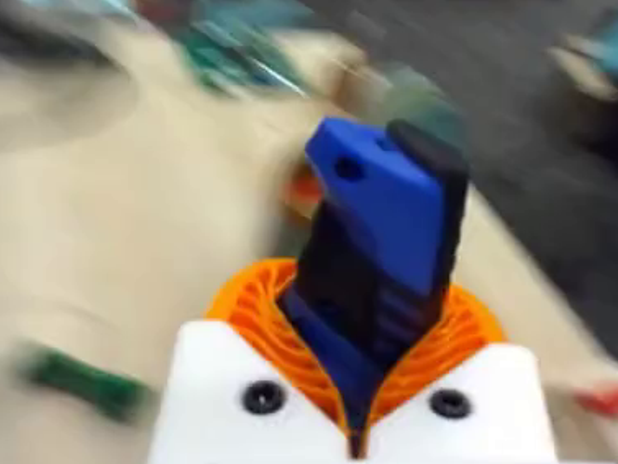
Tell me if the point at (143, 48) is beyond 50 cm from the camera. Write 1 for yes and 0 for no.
1
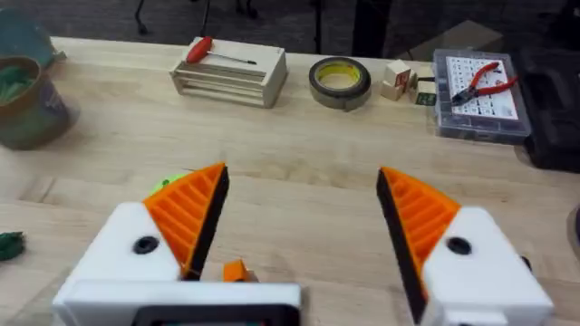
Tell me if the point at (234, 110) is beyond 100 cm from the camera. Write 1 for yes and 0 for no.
0
